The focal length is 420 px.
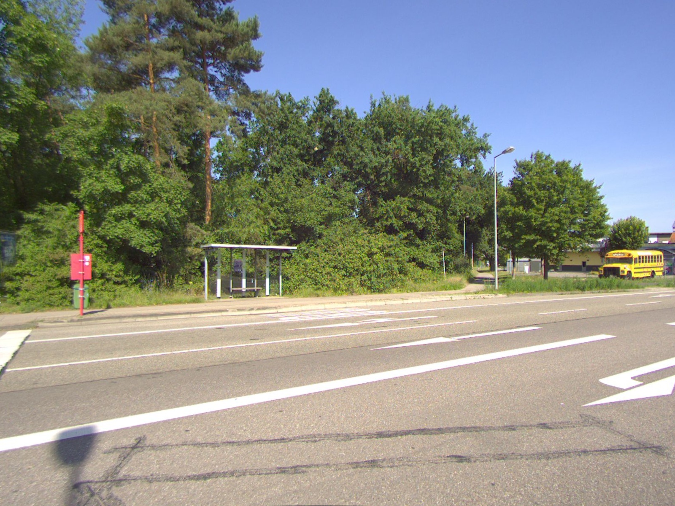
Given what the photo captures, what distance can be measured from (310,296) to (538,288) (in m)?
13.3

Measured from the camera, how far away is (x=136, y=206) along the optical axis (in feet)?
54.6

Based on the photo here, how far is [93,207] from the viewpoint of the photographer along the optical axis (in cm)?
1784

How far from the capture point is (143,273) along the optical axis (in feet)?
67.8

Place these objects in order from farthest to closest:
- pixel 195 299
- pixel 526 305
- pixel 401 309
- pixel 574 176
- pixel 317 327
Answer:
pixel 574 176
pixel 195 299
pixel 526 305
pixel 401 309
pixel 317 327

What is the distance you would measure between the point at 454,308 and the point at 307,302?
5212 mm

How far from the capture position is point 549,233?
31393 mm

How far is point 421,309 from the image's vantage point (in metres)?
13.0

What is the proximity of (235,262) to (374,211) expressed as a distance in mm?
13167

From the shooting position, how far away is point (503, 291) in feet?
71.1

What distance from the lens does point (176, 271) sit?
70.1 ft

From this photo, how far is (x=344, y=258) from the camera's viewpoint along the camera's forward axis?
22912 millimetres

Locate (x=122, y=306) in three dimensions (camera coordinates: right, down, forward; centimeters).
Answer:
(-739, 176, 1401)

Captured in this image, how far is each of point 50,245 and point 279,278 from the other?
10193 mm

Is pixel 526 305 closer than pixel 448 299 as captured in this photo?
Yes

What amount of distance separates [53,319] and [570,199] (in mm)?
30598

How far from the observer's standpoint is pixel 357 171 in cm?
3001

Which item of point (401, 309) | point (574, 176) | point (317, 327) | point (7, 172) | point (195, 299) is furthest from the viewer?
point (574, 176)

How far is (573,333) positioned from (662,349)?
1.44 m

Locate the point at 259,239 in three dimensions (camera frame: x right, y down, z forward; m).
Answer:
(-4.44, -0.73, 23.48)

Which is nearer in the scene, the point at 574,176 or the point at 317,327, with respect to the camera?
the point at 317,327

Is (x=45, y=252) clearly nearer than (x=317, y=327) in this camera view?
No

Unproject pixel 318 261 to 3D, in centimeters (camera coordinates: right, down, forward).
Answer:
(-103, 43, 2216)
